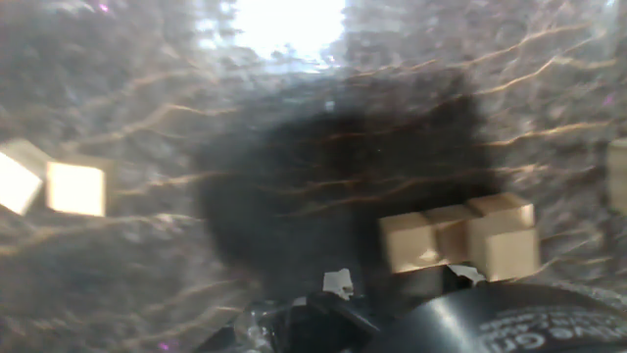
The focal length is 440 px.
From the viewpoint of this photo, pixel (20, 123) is 28.7 centimetres away.
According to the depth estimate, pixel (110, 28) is 27.6 centimetres from the camera.
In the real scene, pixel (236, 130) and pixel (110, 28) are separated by 9.8 centimetres, point to point.
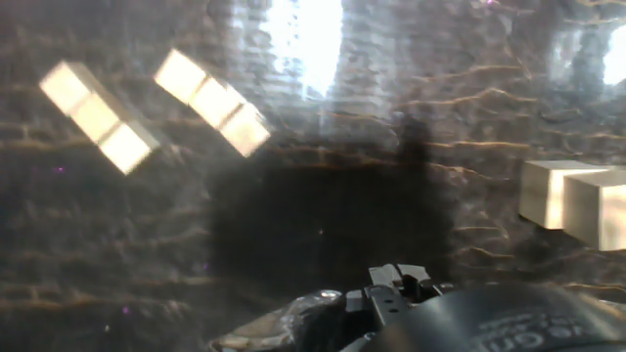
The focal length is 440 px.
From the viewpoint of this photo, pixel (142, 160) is 37.6 centimetres away.
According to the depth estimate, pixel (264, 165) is 39.9 centimetres from the camera.
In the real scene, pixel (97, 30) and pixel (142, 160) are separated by 11.5 centimetres, point to point.
